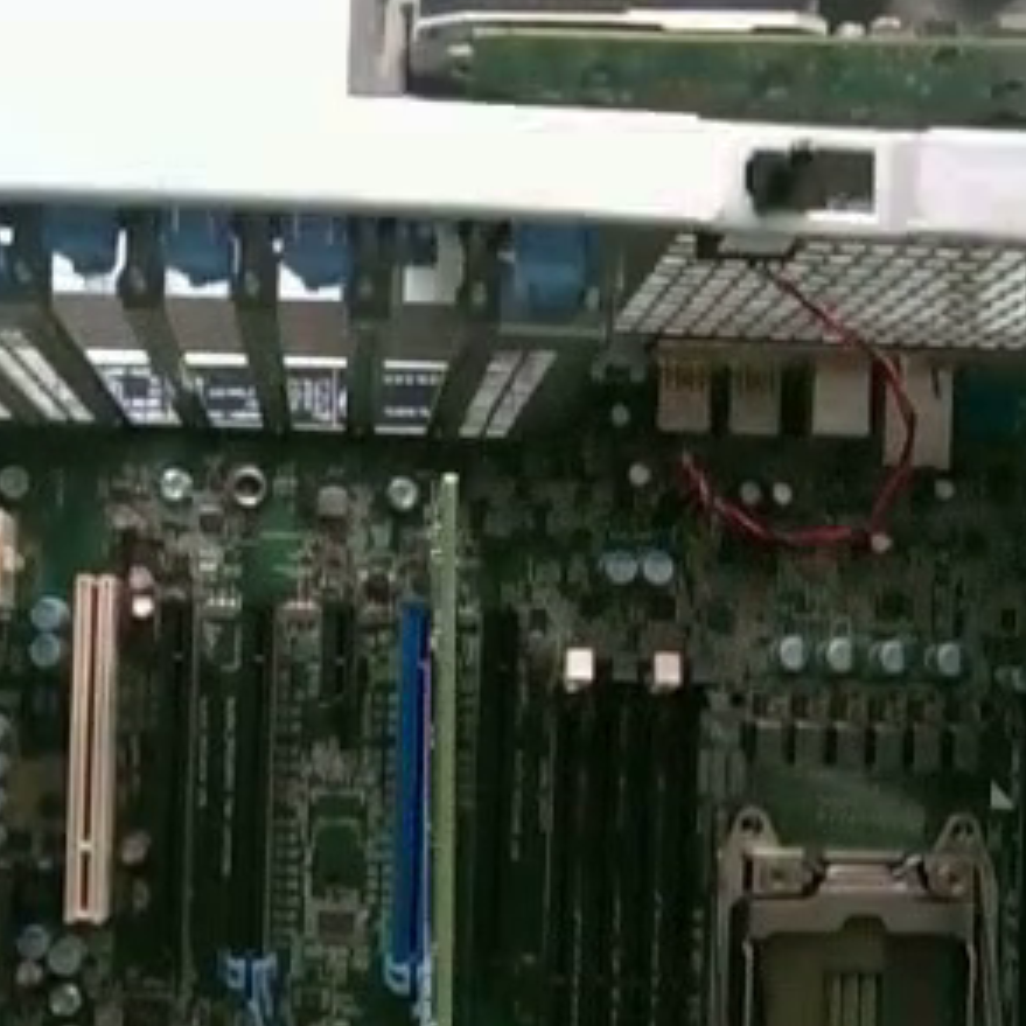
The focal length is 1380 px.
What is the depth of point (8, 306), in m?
0.25
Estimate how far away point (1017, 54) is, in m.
0.30
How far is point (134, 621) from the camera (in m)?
0.35
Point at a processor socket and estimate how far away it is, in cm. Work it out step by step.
Location: (859, 1024)
Opposite edges: (715, 1002), (999, 1011)
Span in pixels = sqrt((999 - 715)**2 + (1011 - 1002)**2) = 284 px
Actual span ~ 7.5 cm
Depth = focal length * actual span / span in pixels = 1380 * 7.5 / 284 = 36.4 cm
